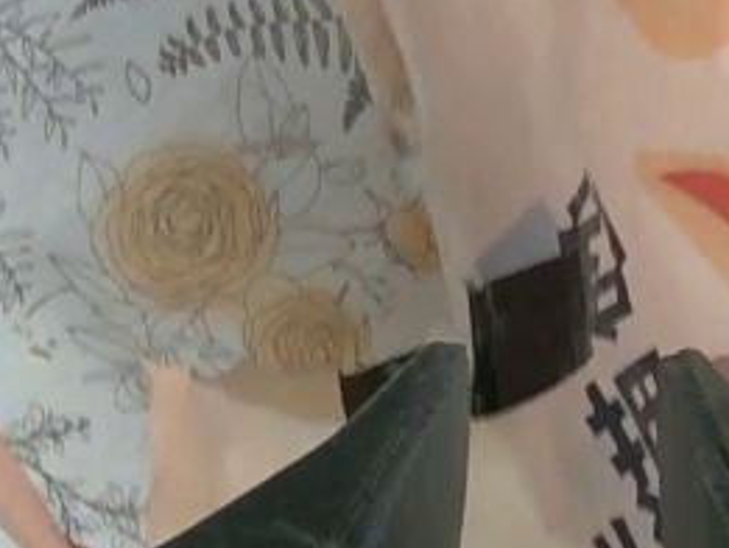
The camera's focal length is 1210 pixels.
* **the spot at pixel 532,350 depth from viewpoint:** 17.0 cm
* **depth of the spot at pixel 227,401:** 19.8 cm
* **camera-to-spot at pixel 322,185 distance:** 30.4 cm
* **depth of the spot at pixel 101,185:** 29.5 cm
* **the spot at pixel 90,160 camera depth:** 29.4 cm
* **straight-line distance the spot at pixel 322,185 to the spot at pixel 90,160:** 5.4 cm
